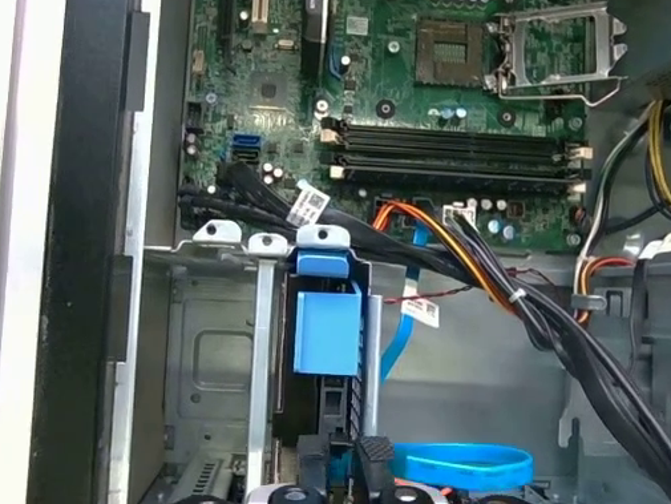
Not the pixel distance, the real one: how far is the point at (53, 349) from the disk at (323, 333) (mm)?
approx. 80 mm
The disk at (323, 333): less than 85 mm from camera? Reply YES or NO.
NO
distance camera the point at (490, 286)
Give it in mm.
approx. 265 mm
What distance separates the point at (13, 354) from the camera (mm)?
approx. 308 mm
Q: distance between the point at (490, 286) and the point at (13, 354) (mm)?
approx. 280 mm
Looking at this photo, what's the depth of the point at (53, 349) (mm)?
approx. 145 mm
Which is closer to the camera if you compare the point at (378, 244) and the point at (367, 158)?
the point at (378, 244)
